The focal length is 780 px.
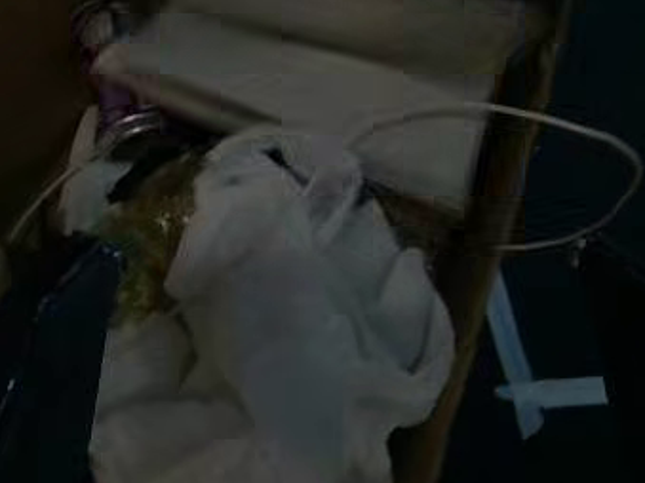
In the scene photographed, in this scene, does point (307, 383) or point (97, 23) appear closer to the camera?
point (307, 383)

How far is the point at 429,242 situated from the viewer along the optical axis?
447 mm

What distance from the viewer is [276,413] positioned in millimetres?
311

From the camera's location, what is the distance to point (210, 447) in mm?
301

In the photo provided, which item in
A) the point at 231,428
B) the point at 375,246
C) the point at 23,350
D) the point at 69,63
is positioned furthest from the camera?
the point at 69,63

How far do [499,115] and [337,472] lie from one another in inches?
10.19

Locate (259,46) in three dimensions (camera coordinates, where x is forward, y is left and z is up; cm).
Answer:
(48.6, 4.0, 12.6)

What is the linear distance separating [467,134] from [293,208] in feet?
0.439

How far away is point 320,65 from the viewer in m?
0.478

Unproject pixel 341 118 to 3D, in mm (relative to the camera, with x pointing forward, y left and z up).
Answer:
(449, -11, 73)

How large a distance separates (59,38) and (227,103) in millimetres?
122

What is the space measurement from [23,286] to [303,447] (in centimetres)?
23.2

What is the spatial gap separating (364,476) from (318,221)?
12.2 centimetres

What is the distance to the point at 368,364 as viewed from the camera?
0.339m

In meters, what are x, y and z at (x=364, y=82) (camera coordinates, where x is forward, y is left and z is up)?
(0.472, -0.026, 0.099)

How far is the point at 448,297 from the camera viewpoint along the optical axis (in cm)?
42.1

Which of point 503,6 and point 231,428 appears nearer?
point 231,428

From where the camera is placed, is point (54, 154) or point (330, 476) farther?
point (54, 154)

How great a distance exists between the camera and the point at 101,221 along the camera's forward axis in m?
0.410

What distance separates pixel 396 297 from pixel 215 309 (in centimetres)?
8.6

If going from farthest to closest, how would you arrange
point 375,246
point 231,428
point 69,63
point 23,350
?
point 69,63, point 375,246, point 231,428, point 23,350

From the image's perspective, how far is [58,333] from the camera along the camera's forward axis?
8.5 cm

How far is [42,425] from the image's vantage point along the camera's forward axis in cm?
8.0
